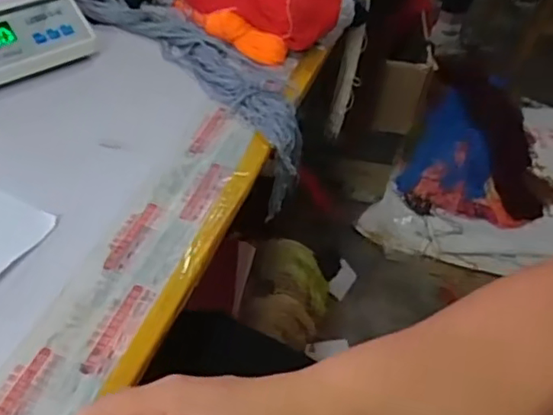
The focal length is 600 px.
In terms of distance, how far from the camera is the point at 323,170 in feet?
4.501

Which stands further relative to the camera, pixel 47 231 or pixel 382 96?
pixel 382 96

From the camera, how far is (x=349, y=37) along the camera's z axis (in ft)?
2.812

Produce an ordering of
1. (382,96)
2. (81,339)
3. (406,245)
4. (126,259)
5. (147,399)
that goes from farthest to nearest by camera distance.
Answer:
(406,245)
(382,96)
(126,259)
(81,339)
(147,399)

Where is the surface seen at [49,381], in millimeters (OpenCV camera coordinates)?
(-153, 117, 403)

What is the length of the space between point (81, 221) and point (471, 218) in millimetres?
1085

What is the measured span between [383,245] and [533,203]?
0.381 meters

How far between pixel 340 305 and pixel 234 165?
0.707 m

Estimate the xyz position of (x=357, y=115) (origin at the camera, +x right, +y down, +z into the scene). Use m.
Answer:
(0.154, -0.177, 1.160)

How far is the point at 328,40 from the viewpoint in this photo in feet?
2.399

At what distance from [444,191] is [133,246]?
106.8 cm

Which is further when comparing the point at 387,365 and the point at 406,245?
the point at 406,245

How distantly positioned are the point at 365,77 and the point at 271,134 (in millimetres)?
546

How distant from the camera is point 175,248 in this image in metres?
0.496

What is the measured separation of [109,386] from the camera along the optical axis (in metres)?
0.407

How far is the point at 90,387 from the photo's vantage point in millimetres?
405

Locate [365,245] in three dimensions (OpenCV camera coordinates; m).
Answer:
(0.189, 0.080, 1.316)

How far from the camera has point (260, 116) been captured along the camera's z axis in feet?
2.009

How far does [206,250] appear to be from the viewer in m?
0.504

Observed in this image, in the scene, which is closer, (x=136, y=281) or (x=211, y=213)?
(x=136, y=281)

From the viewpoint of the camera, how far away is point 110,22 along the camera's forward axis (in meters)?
0.708

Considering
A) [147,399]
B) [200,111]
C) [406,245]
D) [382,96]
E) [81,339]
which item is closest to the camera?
[147,399]

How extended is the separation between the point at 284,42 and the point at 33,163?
12.56 inches
